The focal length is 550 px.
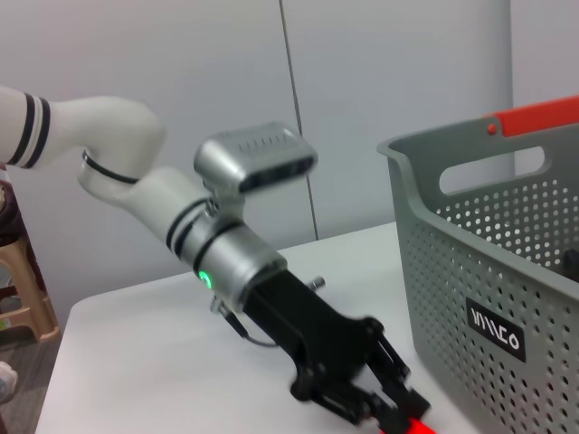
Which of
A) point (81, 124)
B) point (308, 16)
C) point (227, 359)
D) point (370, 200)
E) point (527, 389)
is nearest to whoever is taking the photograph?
point (527, 389)

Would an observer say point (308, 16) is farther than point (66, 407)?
Yes

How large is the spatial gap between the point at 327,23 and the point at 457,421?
21.67 inches

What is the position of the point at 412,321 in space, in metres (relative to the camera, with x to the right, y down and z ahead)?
(0.103, 0.090, 0.480)

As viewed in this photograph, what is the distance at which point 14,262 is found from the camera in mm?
2118

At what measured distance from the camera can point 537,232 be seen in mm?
539

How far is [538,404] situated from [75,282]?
2.195ft

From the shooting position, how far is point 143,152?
0.495 meters

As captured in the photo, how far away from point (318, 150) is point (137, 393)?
43.7cm

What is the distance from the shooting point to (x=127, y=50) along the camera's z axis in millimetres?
721

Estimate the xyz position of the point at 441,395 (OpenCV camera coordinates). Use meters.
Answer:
(0.119, 0.144, 0.450)

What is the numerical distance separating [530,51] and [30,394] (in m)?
1.864

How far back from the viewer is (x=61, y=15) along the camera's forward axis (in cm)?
69.3

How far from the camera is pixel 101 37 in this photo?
0.710m

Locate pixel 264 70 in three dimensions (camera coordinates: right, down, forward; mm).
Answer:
(-42, -207, 764)

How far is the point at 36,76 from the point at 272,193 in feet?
1.147

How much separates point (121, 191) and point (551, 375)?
37.2 cm

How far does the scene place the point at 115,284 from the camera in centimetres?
81.4

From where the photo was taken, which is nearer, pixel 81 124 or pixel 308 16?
pixel 81 124

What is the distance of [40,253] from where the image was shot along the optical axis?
30.75 inches

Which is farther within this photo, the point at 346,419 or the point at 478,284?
the point at 346,419

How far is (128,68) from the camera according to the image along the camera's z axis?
72.8 centimetres

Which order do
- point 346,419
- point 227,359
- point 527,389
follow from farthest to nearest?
point 227,359
point 346,419
point 527,389
